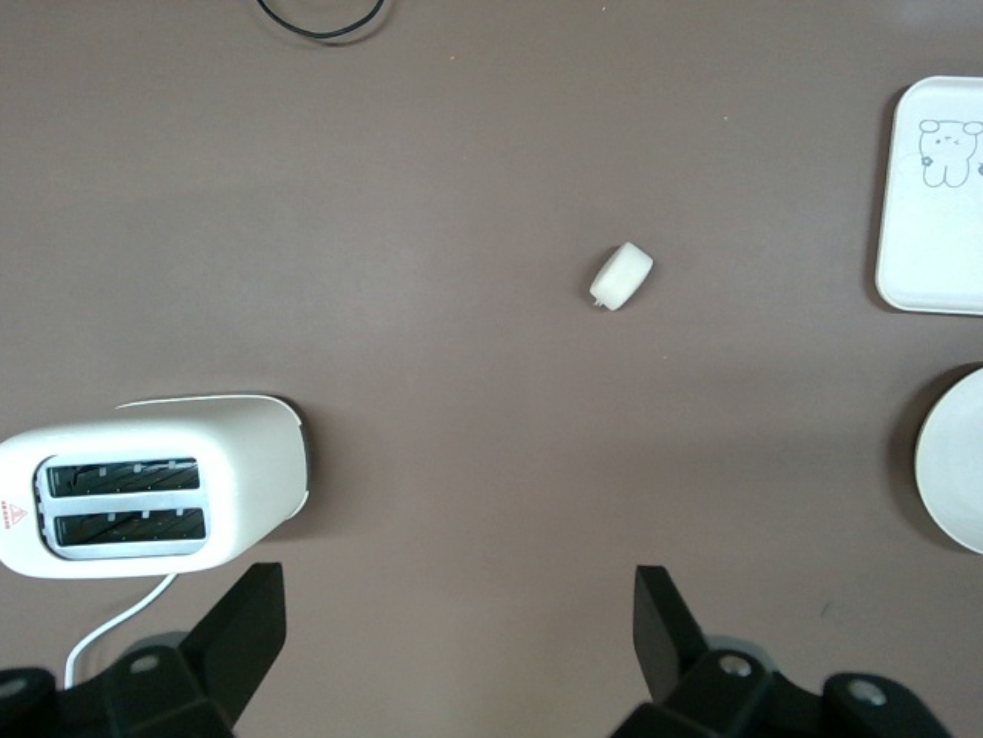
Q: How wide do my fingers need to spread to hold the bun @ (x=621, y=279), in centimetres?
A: 4.0 cm
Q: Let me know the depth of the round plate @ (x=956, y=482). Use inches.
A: 23.5 in
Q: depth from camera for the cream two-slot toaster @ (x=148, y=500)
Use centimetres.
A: 50.2 cm
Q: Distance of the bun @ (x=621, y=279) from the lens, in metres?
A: 0.565 m
